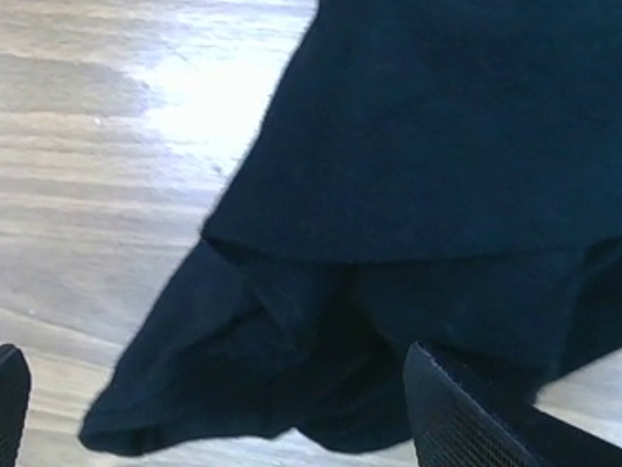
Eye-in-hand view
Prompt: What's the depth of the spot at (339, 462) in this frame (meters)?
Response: It's 0.233 meters away.

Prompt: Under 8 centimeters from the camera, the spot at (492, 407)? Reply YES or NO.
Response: NO

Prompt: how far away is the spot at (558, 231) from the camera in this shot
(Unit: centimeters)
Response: Maybe 13.7 centimeters.

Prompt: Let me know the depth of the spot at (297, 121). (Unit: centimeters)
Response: Its depth is about 15.5 centimeters.

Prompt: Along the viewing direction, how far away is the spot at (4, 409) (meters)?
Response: About 0.133 meters.

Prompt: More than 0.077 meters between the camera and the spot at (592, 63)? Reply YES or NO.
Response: YES

